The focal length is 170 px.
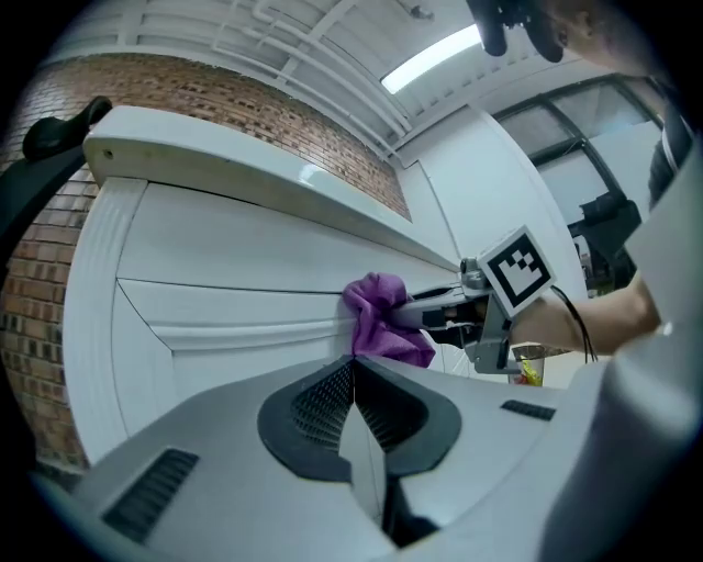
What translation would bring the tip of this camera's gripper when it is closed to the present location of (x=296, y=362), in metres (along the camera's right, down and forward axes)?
(-0.062, 0.030, 0.037)

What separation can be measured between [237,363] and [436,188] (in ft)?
6.699

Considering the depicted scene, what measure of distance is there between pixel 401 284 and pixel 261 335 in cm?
15.8

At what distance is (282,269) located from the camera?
0.525ft

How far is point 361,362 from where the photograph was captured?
9.8 centimetres

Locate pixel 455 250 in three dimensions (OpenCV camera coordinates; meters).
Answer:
(0.972, -0.255, 1.406)

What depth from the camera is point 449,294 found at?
0.175 meters

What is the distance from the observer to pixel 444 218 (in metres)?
1.497

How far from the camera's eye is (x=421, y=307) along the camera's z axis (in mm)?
175

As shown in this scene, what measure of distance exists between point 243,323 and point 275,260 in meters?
0.067

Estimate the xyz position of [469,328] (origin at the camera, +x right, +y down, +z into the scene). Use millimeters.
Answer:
(136, 59, 165)

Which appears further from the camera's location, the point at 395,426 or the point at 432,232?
the point at 432,232

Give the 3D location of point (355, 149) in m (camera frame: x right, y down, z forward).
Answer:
(0.033, -1.237, 1.368)

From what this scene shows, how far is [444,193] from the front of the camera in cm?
149.0

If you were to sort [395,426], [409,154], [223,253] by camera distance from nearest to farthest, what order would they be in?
[395,426] < [223,253] < [409,154]

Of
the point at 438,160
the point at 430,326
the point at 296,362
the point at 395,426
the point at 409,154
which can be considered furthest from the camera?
the point at 409,154

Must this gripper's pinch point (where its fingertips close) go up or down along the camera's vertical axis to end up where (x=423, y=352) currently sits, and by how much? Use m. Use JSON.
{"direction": "down", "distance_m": 0.043}

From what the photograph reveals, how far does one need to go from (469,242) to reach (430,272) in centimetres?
125.8

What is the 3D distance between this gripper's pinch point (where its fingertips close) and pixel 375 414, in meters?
0.040

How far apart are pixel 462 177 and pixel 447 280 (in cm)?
150.7

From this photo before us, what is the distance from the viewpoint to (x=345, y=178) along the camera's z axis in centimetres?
109.9

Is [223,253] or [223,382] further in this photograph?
[223,253]

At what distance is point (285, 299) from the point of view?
15.4 centimetres

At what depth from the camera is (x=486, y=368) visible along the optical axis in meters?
0.148

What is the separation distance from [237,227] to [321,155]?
1.175 metres

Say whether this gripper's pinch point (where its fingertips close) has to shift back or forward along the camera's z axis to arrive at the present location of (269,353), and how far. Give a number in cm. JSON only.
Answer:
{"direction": "forward", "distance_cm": 2.3}

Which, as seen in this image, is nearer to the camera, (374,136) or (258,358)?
(258,358)
